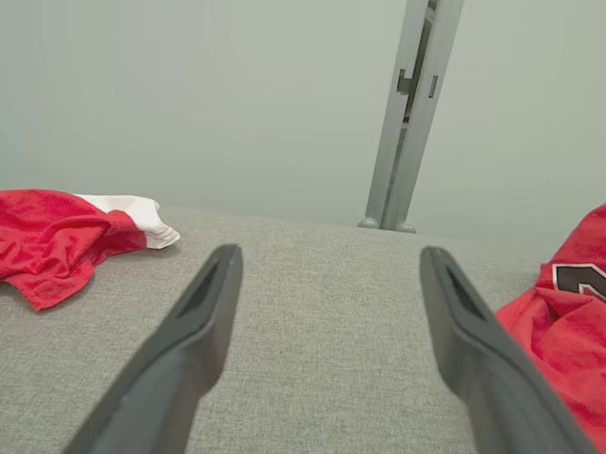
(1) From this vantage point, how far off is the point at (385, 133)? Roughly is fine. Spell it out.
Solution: seventy-five centimetres
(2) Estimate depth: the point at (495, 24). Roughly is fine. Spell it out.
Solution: sixty-seven centimetres
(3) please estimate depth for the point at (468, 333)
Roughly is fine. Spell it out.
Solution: eight centimetres
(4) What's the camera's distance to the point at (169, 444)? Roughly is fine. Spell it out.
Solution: seven centimetres
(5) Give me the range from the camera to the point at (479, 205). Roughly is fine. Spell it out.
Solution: eighty centimetres
